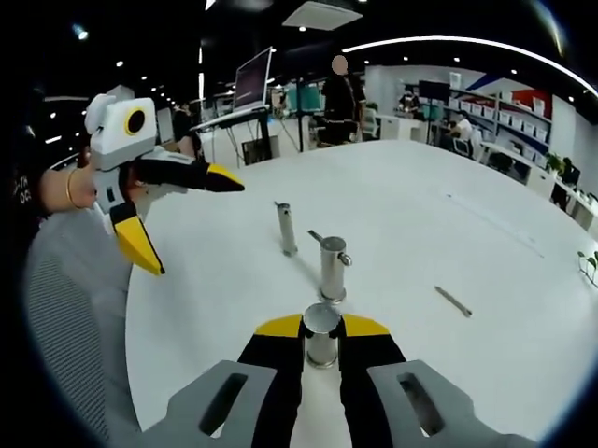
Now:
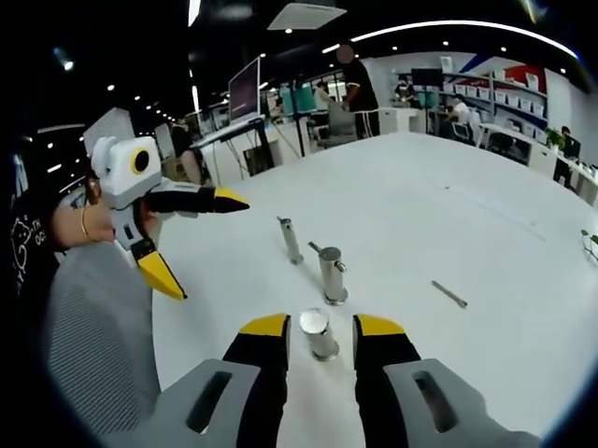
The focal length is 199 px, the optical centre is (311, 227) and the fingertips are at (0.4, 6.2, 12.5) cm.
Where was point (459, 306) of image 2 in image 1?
[463, 315]
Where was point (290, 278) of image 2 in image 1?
[282, 270]
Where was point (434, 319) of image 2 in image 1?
[438, 327]
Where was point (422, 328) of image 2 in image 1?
[425, 335]
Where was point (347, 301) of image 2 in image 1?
[345, 301]
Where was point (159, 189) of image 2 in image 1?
[150, 156]
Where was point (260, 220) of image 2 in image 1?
[254, 206]
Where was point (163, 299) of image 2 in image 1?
[141, 274]
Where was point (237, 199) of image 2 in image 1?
[232, 178]
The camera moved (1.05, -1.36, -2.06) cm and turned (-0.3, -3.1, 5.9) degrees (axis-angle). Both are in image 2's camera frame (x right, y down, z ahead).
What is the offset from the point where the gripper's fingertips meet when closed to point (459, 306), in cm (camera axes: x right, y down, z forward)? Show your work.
Match in image 1: (463, 315)
Lens distortion: too large to triangulate
Depth ≈ 15.3 cm
Right of the camera ≈ 15.5 cm
Down from the camera ≈ 8.3 cm
From the fingertips = (right, down, depth) - fingertips = (15.5, 8.3, 15.3) - (0.4, 6.2, 12.5) = (15.1, 2.1, 2.8) cm
Between the fingers? no
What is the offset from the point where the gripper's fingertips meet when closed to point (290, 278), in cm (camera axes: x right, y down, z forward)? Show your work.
Match in image 1: (282, 270)
Lens distortion: small
With the camera's turn undone = (282, 270) rotated by (0.3, 3.1, -5.9) degrees = (297, 271)
Shift in x = 297 - 290 = 7 px, too small to triangulate
Depth ≈ 23.5 cm
Right of the camera ≈ -2.6 cm
Down from the camera ≈ 6.2 cm
From the fingertips = (right, down, depth) - fingertips = (-2.6, 6.2, 23.5) - (0.4, 6.2, 12.5) = (-3.0, 0.0, 11.0) cm
Between the fingers? no
